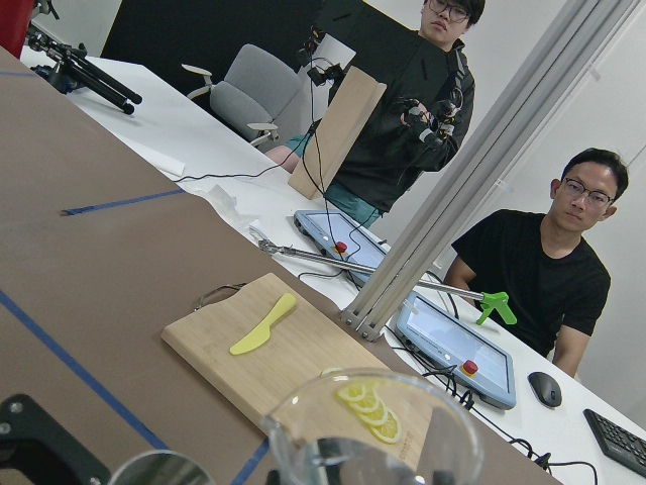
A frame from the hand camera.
[INFO] measured depth of the point at (600, 84): 2.18 m.
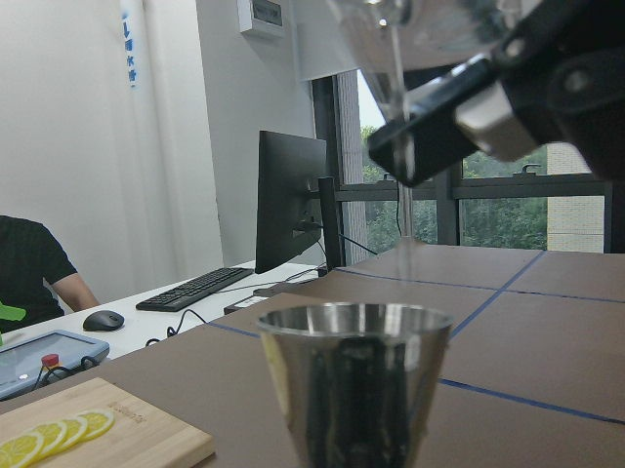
[INFO] measured depth of the point at (536, 325): 0.69 m.
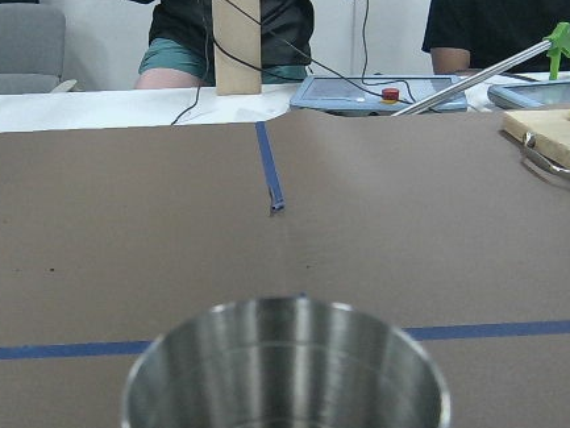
[INFO] measured depth of the point at (394, 162): 0.54 m.
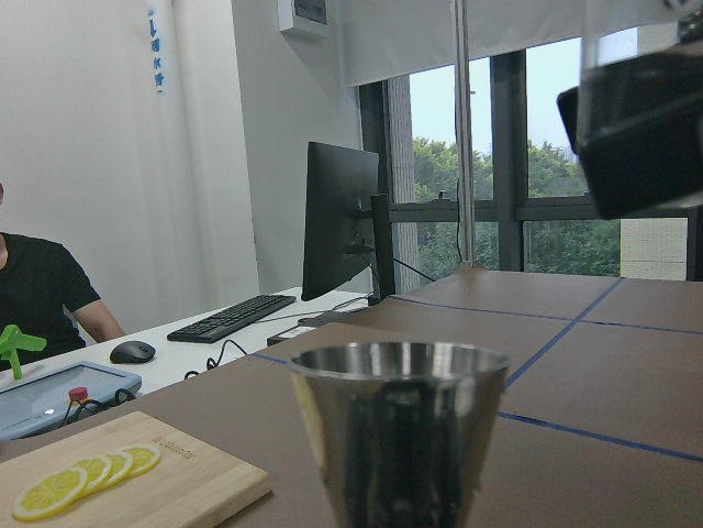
[INFO] measured depth of the point at (637, 166): 0.13 m.
